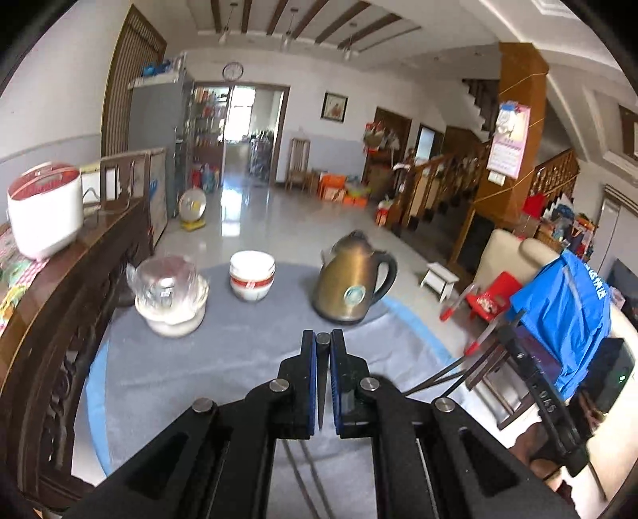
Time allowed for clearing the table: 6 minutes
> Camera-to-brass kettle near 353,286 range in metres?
0.58 m
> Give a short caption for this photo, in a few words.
Gripper facing a table in a home
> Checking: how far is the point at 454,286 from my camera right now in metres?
2.18 m
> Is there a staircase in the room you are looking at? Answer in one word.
Yes
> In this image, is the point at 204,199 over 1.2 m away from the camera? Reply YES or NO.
YES
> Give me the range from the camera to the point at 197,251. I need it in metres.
2.03 m
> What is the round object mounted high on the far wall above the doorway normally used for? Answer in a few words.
Telling the time
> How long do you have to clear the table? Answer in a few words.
6 minutes
